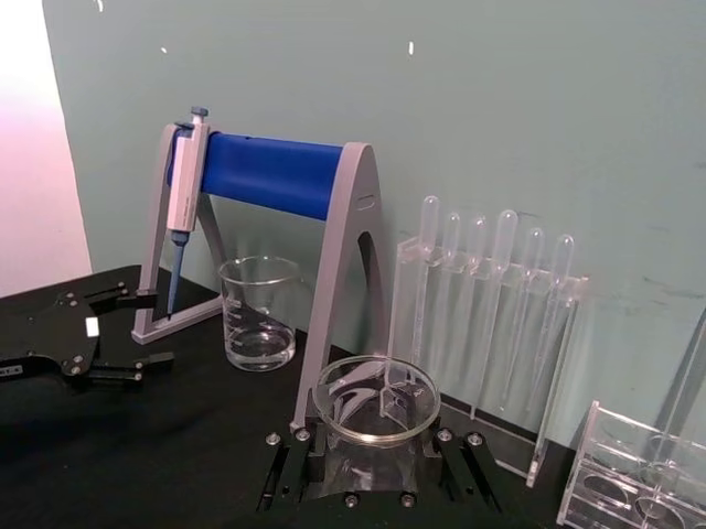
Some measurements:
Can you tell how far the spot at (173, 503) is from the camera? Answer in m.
about 0.34 meters
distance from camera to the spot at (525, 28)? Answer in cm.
about 35 centimeters
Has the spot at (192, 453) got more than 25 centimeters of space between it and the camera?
yes
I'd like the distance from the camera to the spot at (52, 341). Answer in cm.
about 33 centimeters
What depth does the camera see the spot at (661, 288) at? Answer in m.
about 0.34 meters
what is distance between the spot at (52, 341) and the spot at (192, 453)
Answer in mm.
about 156 millimeters
